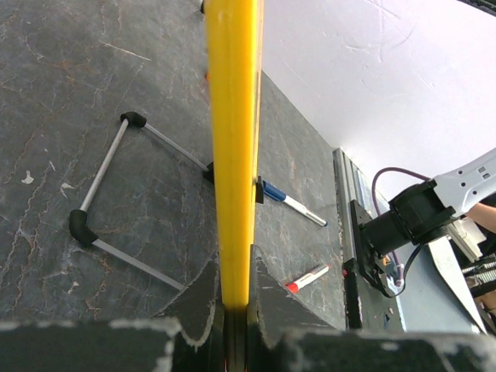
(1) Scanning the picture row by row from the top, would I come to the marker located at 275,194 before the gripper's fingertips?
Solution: yes
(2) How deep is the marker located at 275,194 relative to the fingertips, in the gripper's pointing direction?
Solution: 23.3 cm
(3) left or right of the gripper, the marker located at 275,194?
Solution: right
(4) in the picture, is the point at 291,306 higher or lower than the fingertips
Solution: lower
